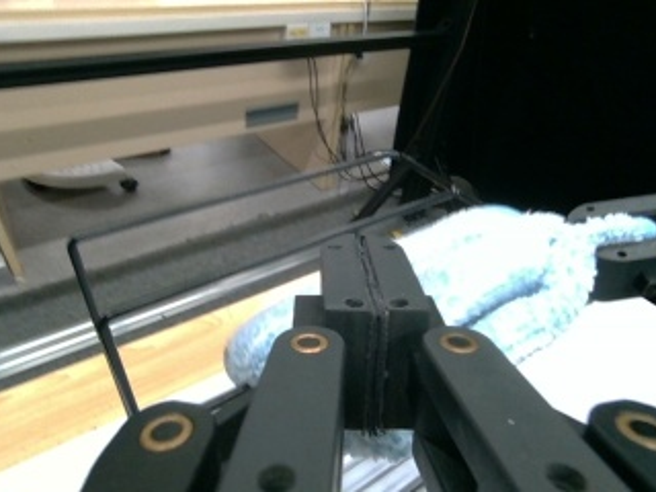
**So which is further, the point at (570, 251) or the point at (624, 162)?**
the point at (624, 162)

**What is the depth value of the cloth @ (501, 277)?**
0.15 m

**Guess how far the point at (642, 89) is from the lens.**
1.12 m

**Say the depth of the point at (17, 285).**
1.25 m

